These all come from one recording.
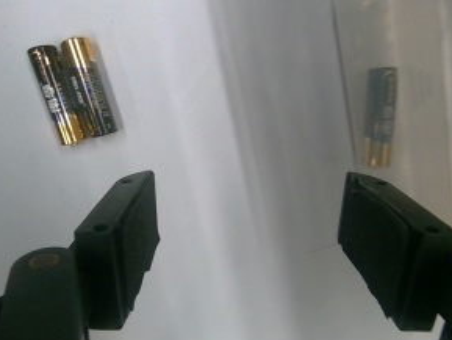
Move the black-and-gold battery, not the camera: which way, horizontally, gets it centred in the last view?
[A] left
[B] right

[B] right

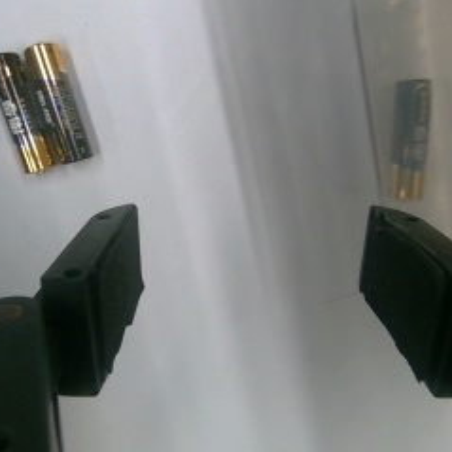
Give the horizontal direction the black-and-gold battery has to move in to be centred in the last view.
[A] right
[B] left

[A] right

